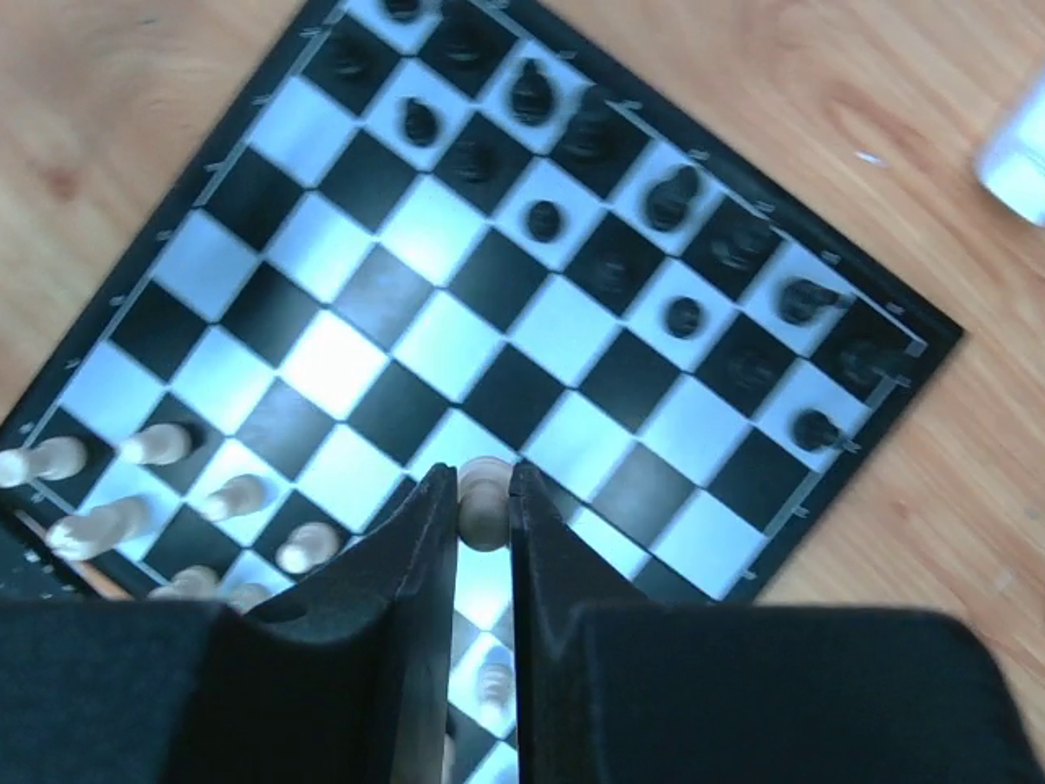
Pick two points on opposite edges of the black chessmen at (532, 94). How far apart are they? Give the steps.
Real span ≈ 2.5 cm
Opposite edges: (532, 59), (532, 124)
Span in the image = 124 - 59 = 65 px
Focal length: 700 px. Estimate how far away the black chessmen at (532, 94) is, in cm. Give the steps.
Distance from the camera = focal length * real span / span in the image = 700 * 2.5 / 65 = 26.9 cm
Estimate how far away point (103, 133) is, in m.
0.286
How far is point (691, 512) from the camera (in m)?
0.271
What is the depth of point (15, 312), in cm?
29.0
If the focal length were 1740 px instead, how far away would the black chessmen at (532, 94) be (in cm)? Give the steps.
Distance from the camera = focal length * real span / span in the image = 1740 * 2.5 / 65 = 66.9 cm
